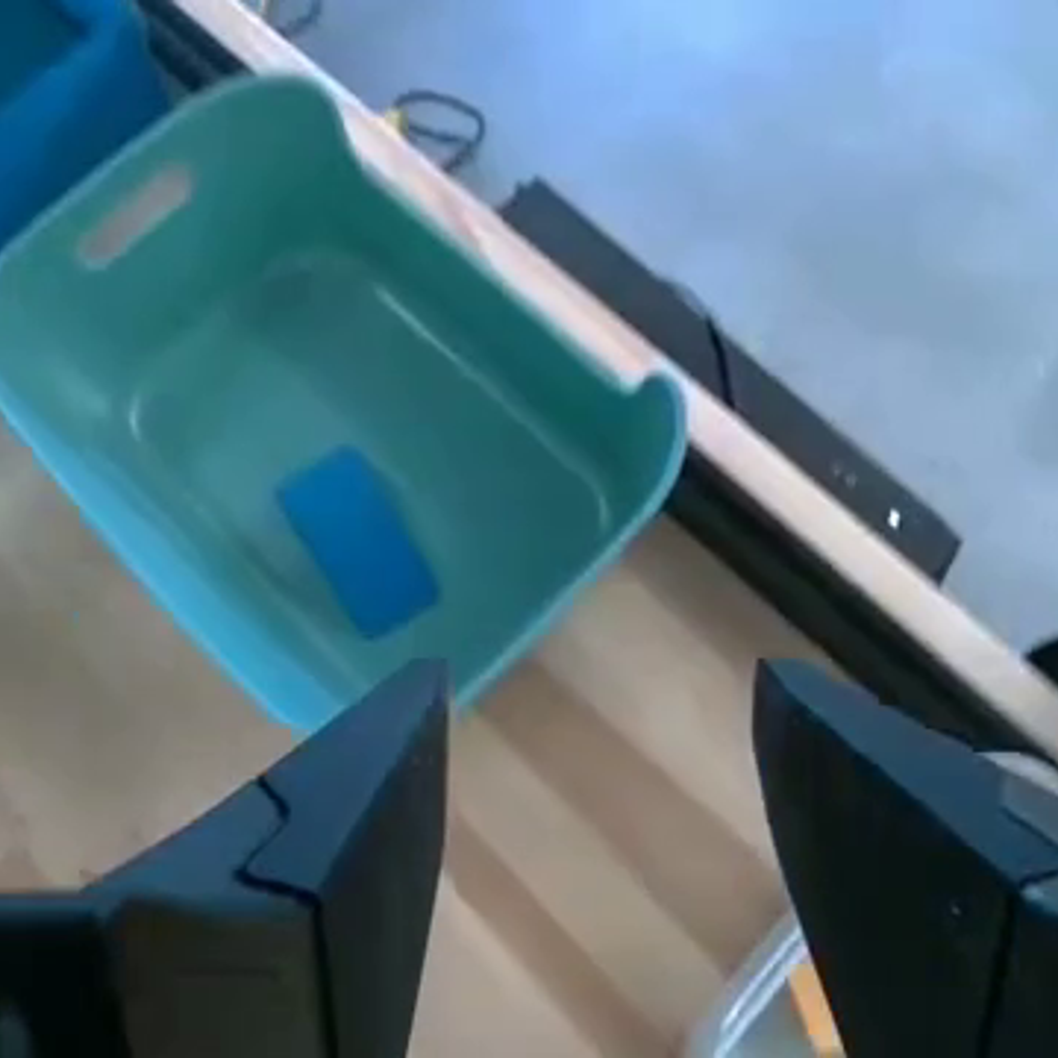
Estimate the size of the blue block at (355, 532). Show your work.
True size ≈ 6.8 cm
Opposite edges: (313, 465), (410, 619)
Size in pixels = sqrt((410 - 313)^2 + (619 - 465)^2) = 182 px
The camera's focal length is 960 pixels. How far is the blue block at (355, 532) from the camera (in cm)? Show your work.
Distance from the camera = focal length * true size / size in pixels = 960 * 6.8 / 182 = 35.9 cm
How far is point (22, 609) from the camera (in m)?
0.350
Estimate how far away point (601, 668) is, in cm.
33.1
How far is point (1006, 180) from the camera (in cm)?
138.7
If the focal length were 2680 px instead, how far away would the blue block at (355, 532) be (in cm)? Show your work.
Distance from the camera = focal length * true size / size in pixels = 2680 * 6.8 / 182 = 100.1 cm
